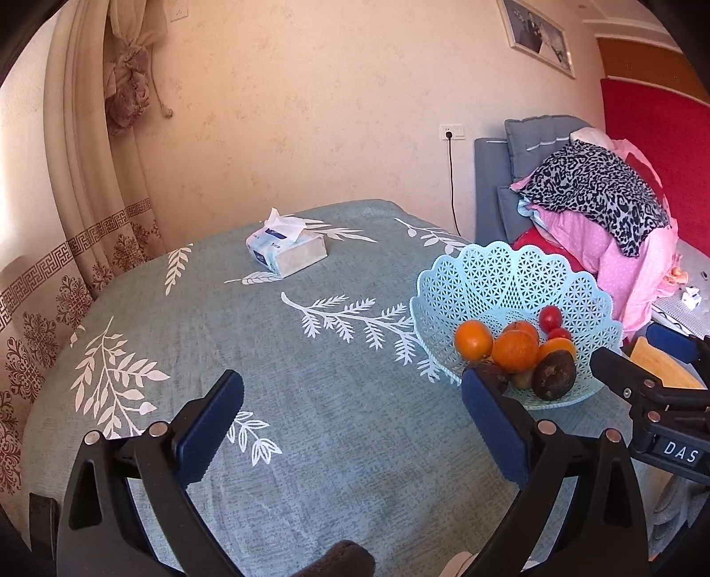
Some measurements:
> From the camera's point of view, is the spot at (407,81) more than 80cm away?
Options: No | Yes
Yes
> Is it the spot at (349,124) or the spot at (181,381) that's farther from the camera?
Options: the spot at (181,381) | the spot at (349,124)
the spot at (349,124)
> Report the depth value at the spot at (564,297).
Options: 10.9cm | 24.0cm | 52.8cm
24.0cm
